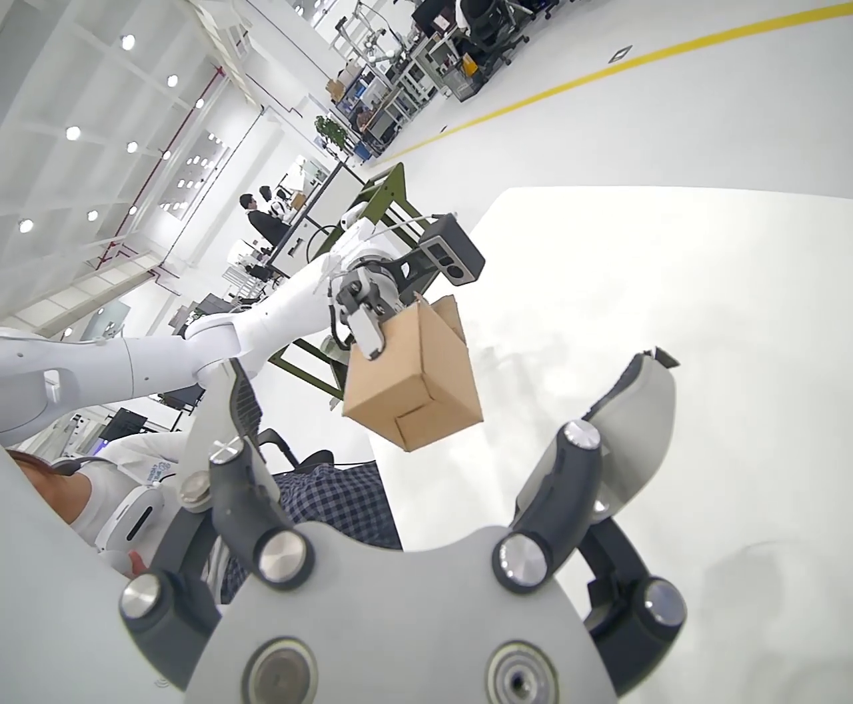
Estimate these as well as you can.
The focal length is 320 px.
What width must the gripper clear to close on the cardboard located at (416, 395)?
around 4.5 inches
